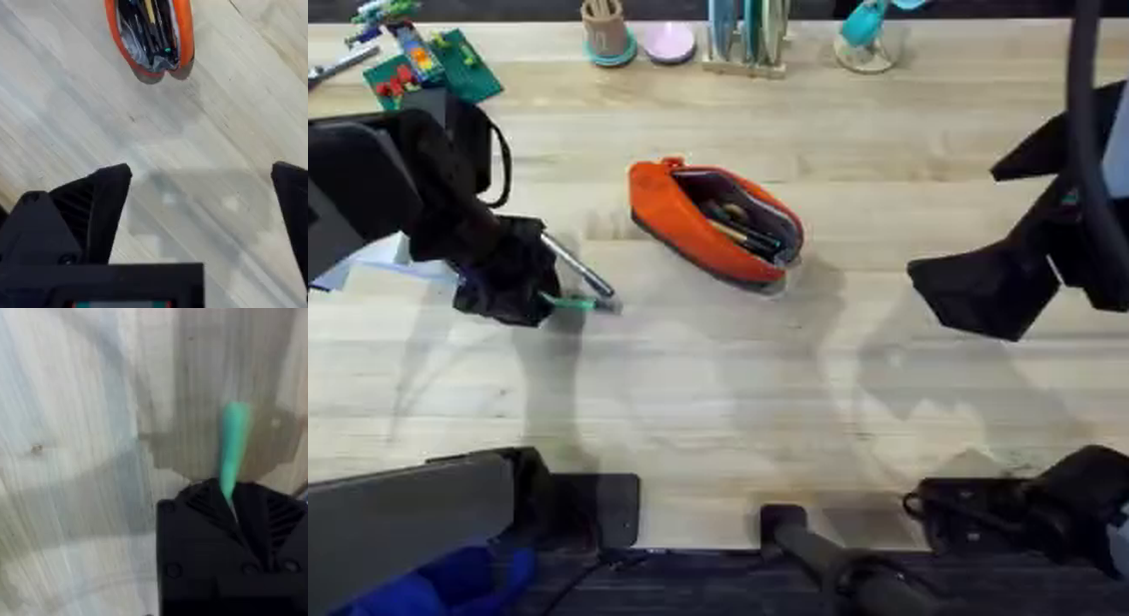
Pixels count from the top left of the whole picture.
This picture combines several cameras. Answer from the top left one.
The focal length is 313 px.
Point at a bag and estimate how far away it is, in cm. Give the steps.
Position in the image: (181, 25)
Opposite edges: (115, 42), (193, 42)
Apparent span = 193 - 115 = 78 px
Real span ≈ 8.7 cm
Depth = focal length · real span / apparent span = 313 · 8.7 / 78 = 34.9 cm
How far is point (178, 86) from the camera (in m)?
0.425
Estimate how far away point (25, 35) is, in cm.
40.3
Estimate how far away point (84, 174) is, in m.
0.411
